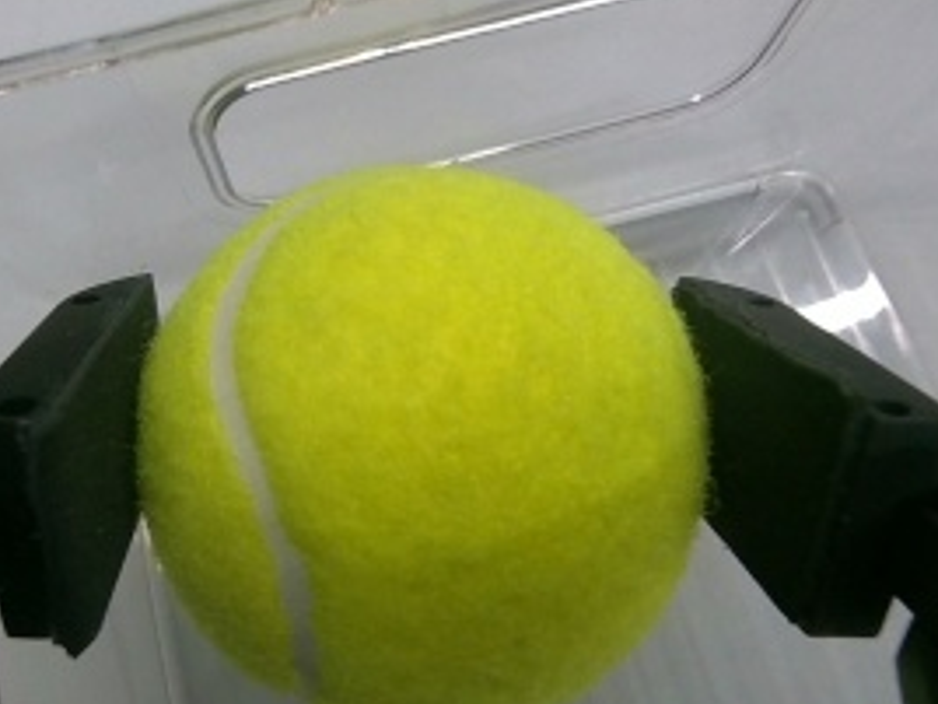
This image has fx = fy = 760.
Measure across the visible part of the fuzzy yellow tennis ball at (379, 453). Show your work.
Real size: about 6.8 cm
Edges: (141, 453), (705, 453)
Size in the image = 705 - 141 = 564 px
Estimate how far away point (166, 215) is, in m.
0.170
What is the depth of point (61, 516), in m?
0.079
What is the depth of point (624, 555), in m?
0.084
